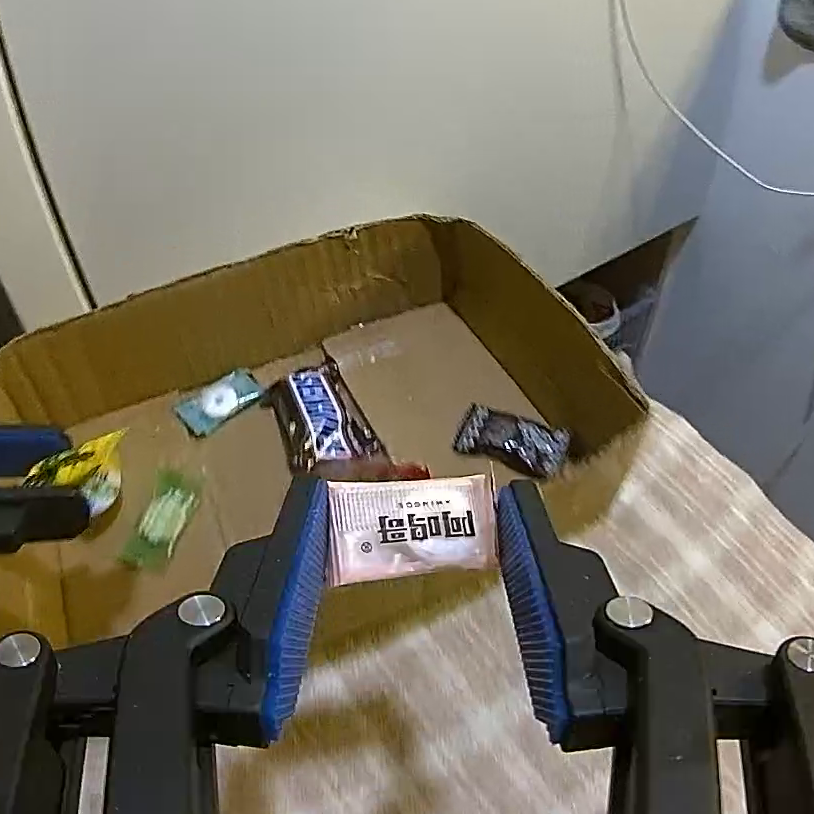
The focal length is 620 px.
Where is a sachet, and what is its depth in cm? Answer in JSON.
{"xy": [408, 529], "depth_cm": 12.8}
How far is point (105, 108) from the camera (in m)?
0.258
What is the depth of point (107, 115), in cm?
26.1
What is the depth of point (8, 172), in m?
0.240
